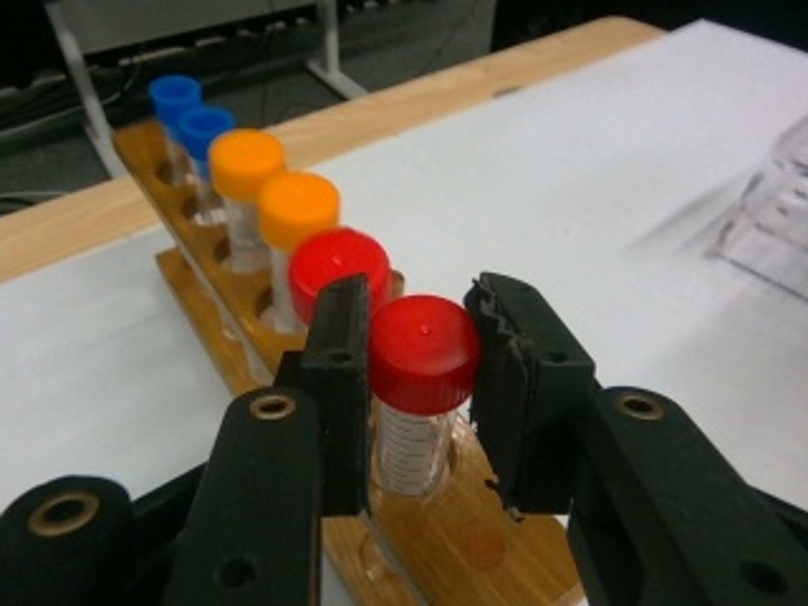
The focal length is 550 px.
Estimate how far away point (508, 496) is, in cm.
8.1
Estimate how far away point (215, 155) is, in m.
0.151
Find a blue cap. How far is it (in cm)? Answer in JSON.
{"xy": [172, 89], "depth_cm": 19.3}
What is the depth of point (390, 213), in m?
0.340
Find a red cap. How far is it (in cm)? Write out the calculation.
Pixel: (425, 337)
Edges: (424, 296), (424, 415)
Size in the image = 415 - 296 = 119 px
Actual size ≈ 2.1 cm
Distance = focal length · actual size / size in the image = 550 · 2.1 / 119 = 9.7 cm
